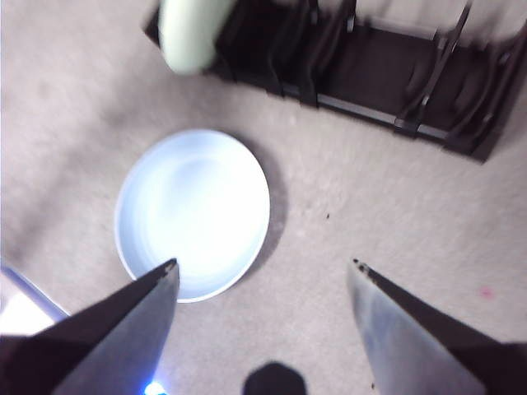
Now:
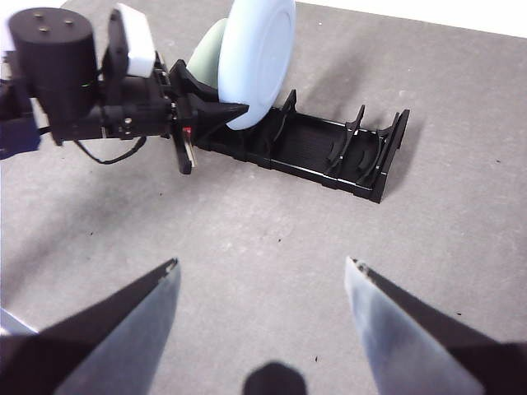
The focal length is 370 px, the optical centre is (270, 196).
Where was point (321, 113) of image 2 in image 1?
[397, 13]
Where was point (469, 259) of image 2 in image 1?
out of view
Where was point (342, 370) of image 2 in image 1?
out of view
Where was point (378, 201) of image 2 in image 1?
[482, 160]
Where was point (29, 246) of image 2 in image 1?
[45, 210]
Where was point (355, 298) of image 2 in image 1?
on the gripper
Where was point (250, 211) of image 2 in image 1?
[290, 172]
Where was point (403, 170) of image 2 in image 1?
out of view
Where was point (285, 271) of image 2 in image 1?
[334, 262]
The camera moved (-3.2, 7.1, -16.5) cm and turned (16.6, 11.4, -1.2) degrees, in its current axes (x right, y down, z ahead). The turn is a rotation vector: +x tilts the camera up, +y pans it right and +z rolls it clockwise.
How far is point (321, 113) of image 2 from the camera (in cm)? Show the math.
Match in image 1: (397, 13)
Lens distortion: small
With the camera's turn undone = (397, 13) rotated by (-16.6, -11.4, 1.2) degrees = (313, 139)
Shift in y = 139 - 113 = 26 px
Pixels from centre = 139 - 196 = -57 px
Depth = (focal length · move down - pixels from centre · move ahead) / shift = (370 · 7.1 - (-57) · (-16.5)) / 26 = (2627 - 940.5) / 26 = 1686.5 / 26 = 64.9 cm
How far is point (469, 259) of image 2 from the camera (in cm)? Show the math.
Match in image 1: out of view, so can't triangulate
Depth by eye ≈ 49.5 cm
